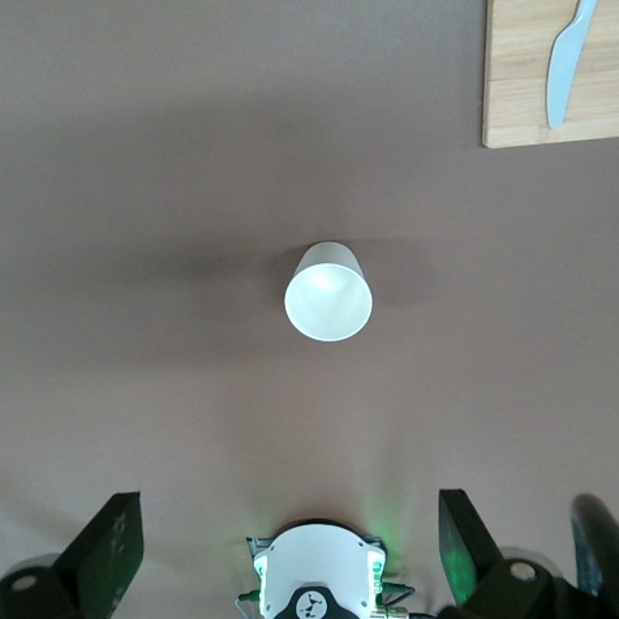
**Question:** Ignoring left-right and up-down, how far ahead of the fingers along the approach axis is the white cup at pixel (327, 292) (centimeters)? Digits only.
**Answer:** 33.0

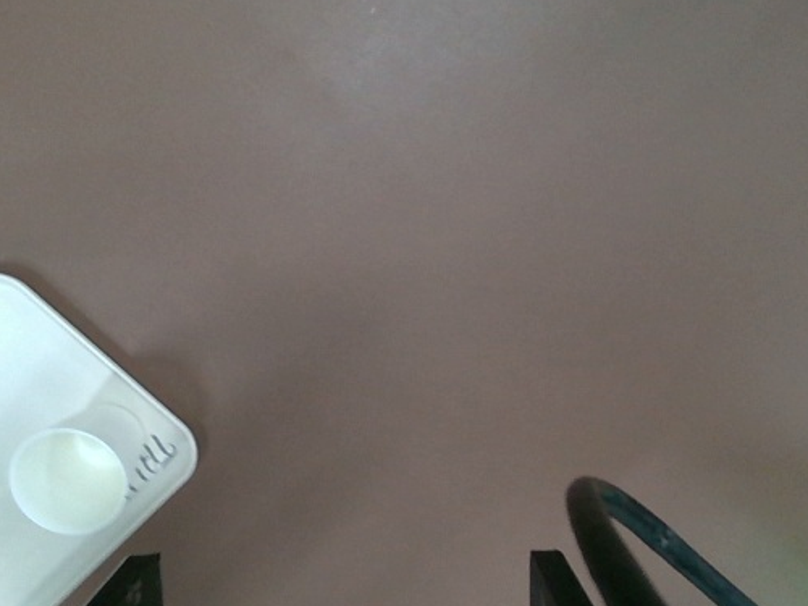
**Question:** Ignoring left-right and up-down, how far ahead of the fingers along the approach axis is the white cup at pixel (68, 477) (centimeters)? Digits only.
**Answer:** 26.3

